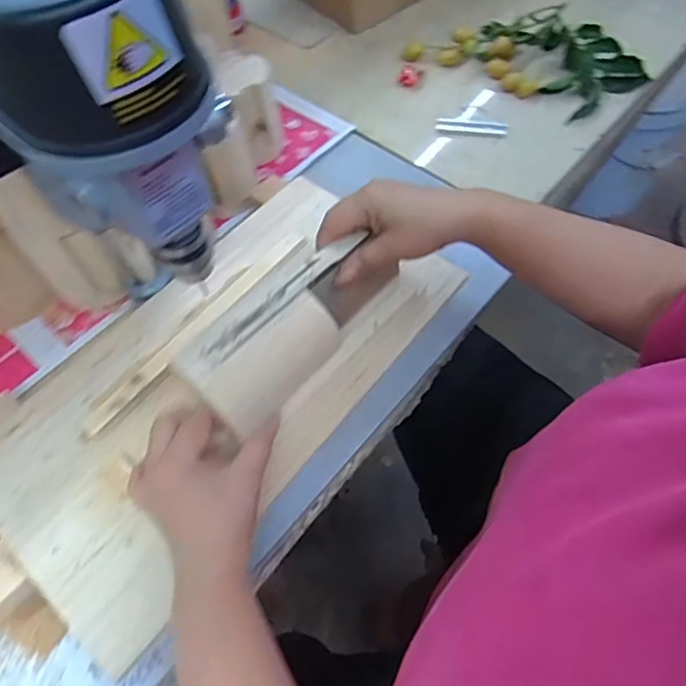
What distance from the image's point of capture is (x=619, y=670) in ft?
0.60

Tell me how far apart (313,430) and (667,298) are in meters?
0.27

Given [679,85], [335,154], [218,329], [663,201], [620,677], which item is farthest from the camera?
[663,201]

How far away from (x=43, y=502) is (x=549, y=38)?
28.37 inches

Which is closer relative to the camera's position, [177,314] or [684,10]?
[177,314]

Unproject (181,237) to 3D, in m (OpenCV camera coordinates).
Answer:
(-0.095, -0.064, 0.341)

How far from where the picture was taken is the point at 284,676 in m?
0.34

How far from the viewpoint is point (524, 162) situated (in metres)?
0.61

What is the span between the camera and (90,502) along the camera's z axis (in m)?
0.45

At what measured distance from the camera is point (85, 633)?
1.322 feet

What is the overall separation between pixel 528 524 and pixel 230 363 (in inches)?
8.31

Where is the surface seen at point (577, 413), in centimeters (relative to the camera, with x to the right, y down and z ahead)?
(12.8, 3.7, 31.3)

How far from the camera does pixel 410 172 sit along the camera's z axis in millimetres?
626

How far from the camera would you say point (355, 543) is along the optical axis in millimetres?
1140

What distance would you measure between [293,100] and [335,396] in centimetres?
42.2

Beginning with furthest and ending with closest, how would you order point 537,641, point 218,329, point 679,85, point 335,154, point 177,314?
point 679,85 > point 335,154 > point 177,314 > point 218,329 > point 537,641

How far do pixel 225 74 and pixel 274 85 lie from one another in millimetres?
143

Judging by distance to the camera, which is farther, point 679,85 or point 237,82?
point 679,85

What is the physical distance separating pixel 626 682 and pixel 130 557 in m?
0.34

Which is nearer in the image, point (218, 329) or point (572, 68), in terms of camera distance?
point (218, 329)

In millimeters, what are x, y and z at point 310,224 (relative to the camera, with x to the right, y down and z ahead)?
(-30, -117, 552)

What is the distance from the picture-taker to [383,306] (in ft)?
1.57

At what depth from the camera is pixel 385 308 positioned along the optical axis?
1.570ft
